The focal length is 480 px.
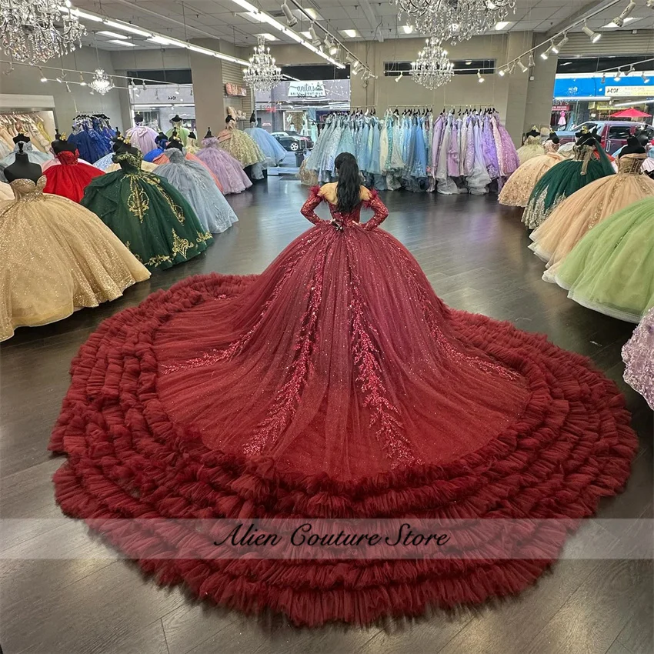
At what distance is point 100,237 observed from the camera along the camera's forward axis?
378 cm

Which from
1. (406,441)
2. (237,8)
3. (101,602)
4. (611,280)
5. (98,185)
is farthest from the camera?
(237,8)

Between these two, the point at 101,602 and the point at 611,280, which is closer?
the point at 101,602

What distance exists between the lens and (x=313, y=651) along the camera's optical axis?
1.35m

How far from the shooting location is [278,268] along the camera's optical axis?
259cm

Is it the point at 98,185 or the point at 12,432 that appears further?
the point at 98,185

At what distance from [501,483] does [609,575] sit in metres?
0.43

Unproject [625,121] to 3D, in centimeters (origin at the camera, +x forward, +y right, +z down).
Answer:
(957, 594, -409)

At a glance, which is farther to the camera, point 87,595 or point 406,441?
point 406,441

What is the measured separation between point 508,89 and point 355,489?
1211 centimetres

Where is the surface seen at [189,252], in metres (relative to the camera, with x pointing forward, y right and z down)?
(4.88, -1.39, -0.75)

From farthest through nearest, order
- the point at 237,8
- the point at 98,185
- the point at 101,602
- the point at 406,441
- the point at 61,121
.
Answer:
the point at 61,121 > the point at 237,8 > the point at 98,185 > the point at 406,441 > the point at 101,602

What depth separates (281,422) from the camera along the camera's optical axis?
2109 millimetres

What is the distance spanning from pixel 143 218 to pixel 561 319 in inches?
146

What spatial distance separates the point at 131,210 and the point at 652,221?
4145 mm

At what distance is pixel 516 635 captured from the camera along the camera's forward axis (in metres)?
1.39

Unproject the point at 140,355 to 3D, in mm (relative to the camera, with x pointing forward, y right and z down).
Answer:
(2730, -1057, 163)

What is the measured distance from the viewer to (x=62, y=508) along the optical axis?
1822 millimetres

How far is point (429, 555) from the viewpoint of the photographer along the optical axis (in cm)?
157

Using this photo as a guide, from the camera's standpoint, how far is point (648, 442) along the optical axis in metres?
2.18

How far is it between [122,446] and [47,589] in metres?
0.62

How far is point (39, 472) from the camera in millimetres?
2021

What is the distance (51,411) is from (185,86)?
11880mm
